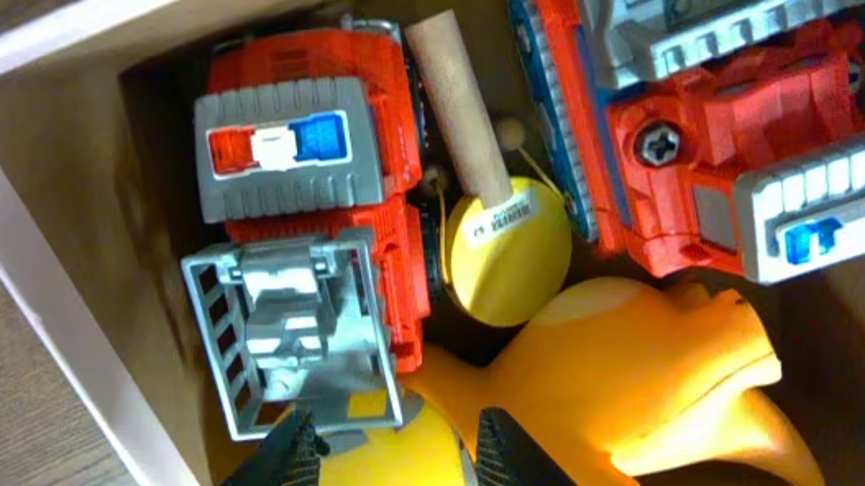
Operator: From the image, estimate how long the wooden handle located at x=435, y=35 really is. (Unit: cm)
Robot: approx. 5.6 centimeters
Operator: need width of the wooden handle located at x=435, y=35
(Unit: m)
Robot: approx. 0.014 meters
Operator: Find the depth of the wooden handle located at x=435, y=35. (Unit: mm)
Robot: approx. 146 millimeters
